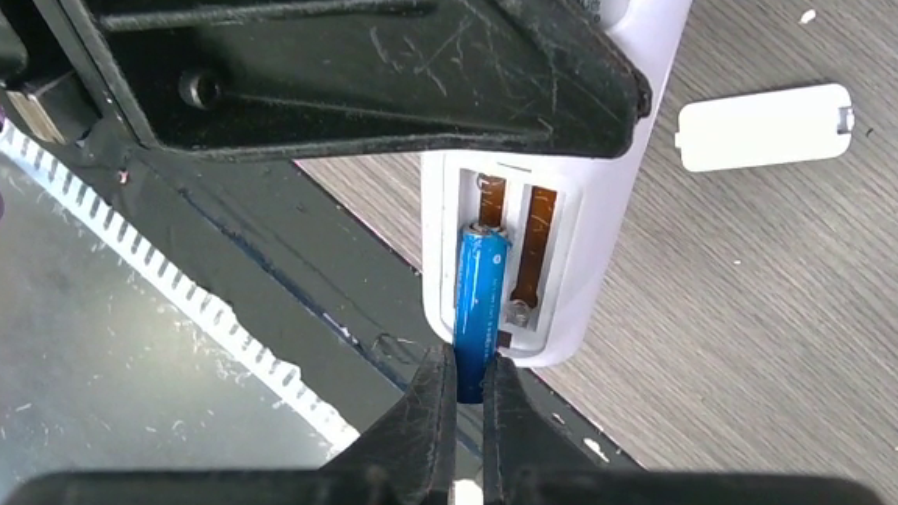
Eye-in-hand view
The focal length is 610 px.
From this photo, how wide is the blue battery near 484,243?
1.0 cm
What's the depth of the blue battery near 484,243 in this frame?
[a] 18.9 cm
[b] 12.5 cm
[b]
